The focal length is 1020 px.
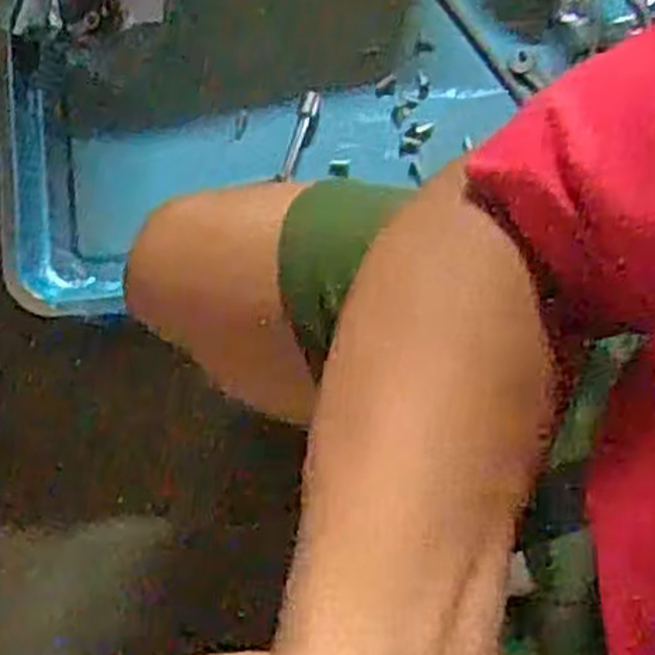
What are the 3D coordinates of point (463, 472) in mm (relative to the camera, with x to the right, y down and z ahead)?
(40, 42, 311)

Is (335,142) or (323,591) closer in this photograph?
(323,591)

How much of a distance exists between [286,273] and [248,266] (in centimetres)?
2.5

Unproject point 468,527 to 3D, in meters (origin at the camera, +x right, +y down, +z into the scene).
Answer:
(0.038, 0.055, 0.292)

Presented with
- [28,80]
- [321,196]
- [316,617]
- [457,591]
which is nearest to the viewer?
[316,617]

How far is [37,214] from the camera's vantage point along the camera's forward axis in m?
0.792

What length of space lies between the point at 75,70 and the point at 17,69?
48 mm

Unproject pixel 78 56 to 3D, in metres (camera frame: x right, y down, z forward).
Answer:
(-0.202, -0.219, 0.798)

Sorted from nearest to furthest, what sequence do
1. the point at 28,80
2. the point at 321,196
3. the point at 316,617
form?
the point at 316,617 → the point at 321,196 → the point at 28,80

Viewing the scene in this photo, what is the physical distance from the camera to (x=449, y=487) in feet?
0.995

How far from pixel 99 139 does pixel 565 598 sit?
498mm

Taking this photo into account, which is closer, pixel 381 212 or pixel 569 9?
pixel 381 212

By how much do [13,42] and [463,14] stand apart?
0.368 metres

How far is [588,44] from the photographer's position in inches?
32.85

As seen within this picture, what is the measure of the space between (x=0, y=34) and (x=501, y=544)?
0.624 m

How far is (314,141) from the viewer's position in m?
0.816

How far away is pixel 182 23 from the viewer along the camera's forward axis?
82.0 cm

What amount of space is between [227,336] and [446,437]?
356mm

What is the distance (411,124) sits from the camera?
2.699ft

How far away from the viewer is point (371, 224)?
0.644 metres

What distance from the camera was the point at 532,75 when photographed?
83.4cm

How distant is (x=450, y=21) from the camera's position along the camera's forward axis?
83.7cm

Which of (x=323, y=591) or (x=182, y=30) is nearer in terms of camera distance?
(x=323, y=591)
